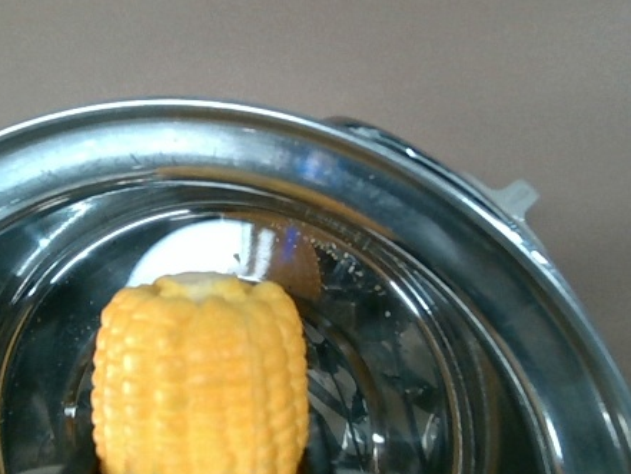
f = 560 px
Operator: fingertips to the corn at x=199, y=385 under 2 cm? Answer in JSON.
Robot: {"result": false}
